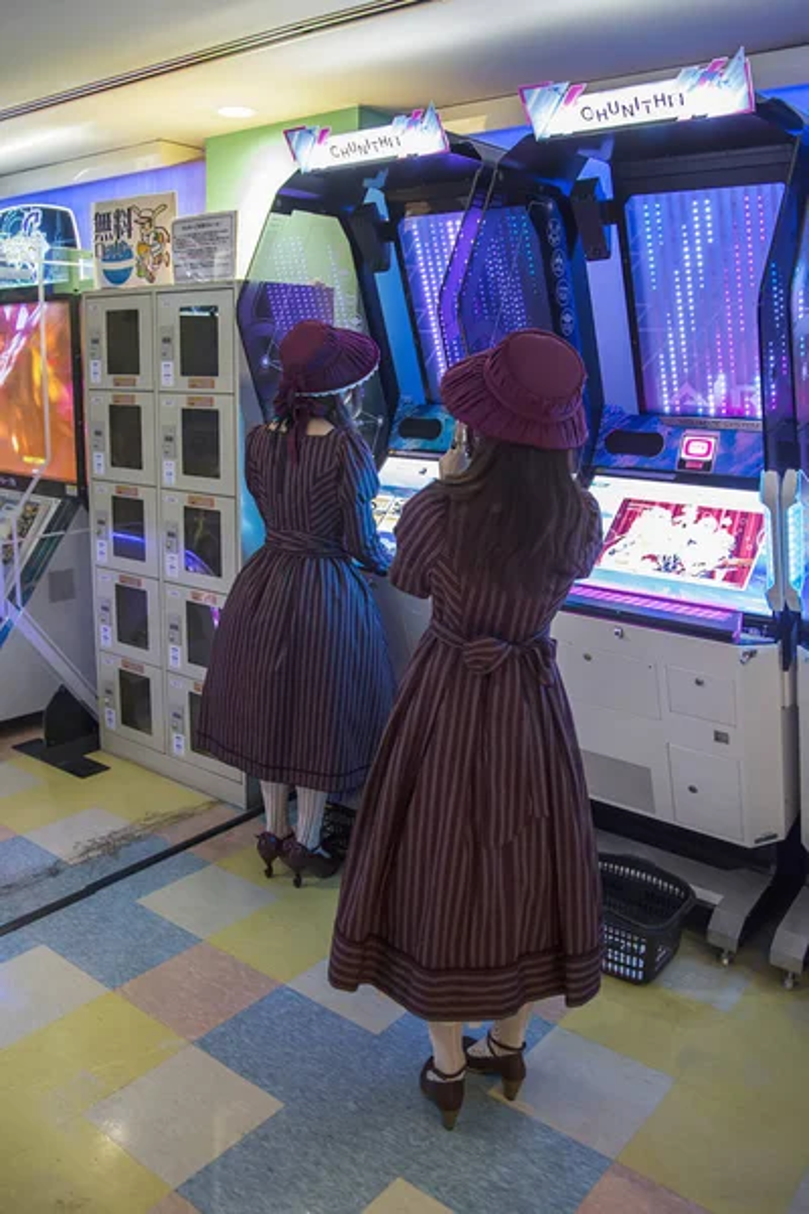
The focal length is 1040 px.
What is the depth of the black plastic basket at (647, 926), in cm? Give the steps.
Opposite edges: (643, 858), (643, 985)
Real size ~ 36.9 cm
Apparent size = 985 - 858 = 127 px
Distance = focal length * real size / apparent size = 1040 * 36.9 / 127 = 302.2 cm
